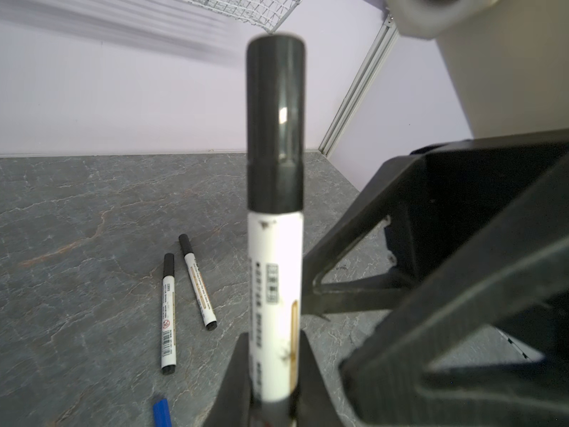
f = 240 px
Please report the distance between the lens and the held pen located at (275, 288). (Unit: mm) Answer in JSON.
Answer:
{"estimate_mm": 54}
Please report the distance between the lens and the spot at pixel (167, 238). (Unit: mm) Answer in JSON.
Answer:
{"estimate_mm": 352}
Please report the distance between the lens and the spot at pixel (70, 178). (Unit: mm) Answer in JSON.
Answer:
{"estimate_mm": 349}
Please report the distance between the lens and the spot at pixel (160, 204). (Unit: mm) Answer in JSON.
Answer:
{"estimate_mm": 387}
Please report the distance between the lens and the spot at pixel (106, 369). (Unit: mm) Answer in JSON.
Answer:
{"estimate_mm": 227}
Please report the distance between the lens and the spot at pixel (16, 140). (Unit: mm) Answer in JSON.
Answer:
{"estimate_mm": 345}
